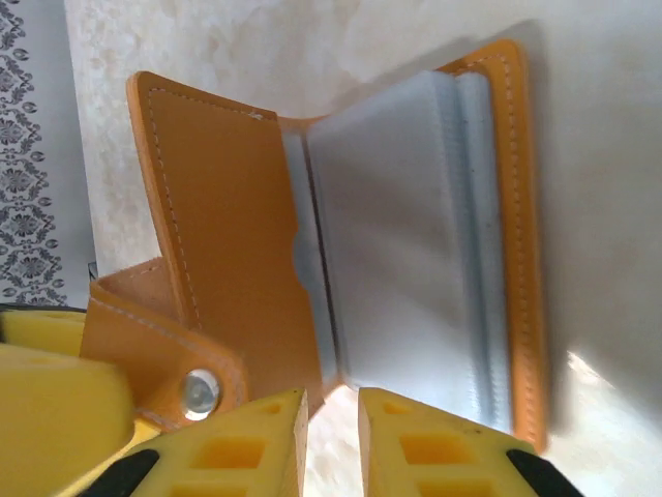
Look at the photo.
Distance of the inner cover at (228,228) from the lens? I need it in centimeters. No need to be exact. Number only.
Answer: 11
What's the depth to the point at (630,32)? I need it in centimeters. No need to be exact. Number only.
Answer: 8
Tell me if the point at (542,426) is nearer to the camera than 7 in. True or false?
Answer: True
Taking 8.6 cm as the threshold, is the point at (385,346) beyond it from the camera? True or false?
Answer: True
